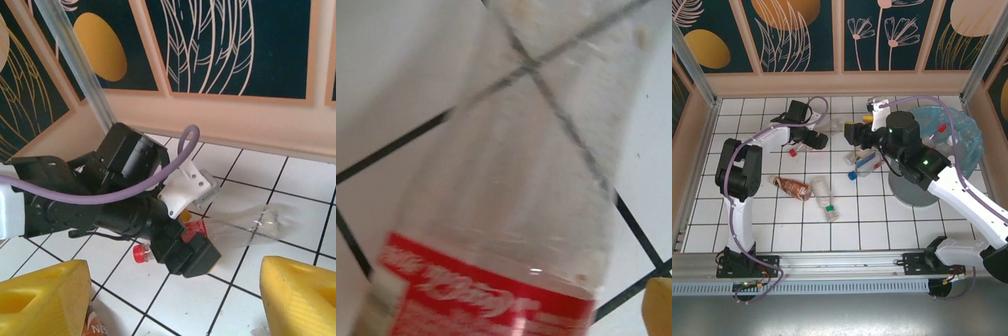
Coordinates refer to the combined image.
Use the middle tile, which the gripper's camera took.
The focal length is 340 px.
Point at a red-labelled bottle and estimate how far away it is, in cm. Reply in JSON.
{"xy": [512, 203], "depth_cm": 13.7}
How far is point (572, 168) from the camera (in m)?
0.140
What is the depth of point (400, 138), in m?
0.138
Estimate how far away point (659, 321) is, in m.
0.087
